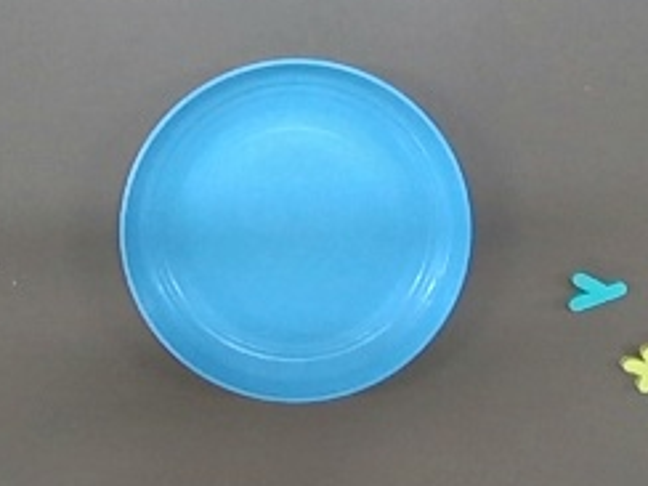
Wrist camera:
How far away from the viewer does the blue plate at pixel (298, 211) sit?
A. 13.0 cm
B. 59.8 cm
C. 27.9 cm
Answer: B
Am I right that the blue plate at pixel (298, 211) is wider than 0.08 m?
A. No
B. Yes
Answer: B
